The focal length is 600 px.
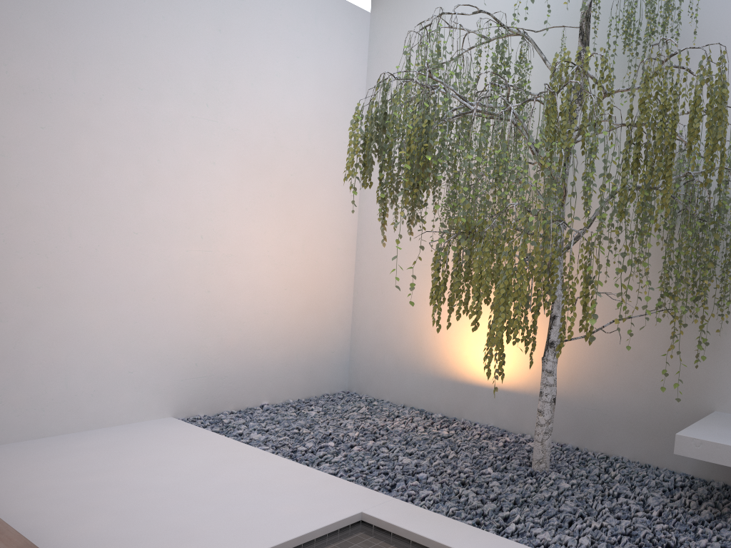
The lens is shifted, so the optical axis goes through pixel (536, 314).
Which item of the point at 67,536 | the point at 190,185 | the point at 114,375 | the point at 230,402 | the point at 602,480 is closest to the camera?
the point at 67,536

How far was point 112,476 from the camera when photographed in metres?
2.96

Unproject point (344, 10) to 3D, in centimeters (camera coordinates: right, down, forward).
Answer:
(-158, -245, 483)

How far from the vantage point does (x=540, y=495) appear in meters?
3.13

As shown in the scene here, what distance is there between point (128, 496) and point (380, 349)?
2.45m

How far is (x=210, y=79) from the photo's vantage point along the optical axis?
4008 mm

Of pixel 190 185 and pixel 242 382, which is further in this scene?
pixel 242 382

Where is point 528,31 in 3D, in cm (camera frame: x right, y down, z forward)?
(-8, -198, 420)

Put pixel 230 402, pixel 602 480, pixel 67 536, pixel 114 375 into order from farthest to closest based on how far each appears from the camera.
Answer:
1. pixel 230 402
2. pixel 114 375
3. pixel 602 480
4. pixel 67 536

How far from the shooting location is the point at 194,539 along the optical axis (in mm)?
2370

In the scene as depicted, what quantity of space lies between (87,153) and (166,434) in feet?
5.63

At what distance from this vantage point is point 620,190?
264 cm

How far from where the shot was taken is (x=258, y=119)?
4.32 metres

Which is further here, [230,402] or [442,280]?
[230,402]

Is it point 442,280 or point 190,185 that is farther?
point 190,185

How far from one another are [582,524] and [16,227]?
3.41m

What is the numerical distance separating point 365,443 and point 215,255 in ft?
5.68

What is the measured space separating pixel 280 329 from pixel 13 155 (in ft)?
6.36

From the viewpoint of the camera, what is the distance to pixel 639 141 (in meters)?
2.64

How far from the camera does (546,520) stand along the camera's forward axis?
2842 mm

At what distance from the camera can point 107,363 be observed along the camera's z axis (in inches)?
145

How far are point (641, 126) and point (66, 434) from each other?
12.0ft

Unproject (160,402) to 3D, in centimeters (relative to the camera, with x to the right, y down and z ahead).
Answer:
(-247, 58, 397)
